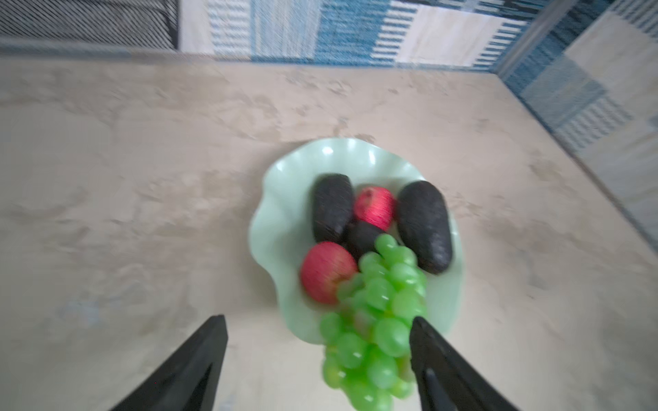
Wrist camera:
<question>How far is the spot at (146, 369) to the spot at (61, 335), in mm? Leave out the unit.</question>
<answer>78</answer>
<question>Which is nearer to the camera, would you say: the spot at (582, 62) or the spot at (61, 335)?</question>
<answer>spot at (61, 335)</answer>
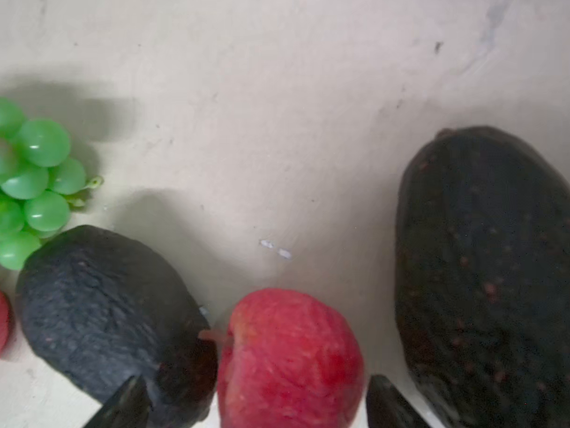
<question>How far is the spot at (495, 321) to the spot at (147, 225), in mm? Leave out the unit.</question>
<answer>143</answer>
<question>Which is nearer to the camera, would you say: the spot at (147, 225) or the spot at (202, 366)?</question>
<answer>spot at (202, 366)</answer>
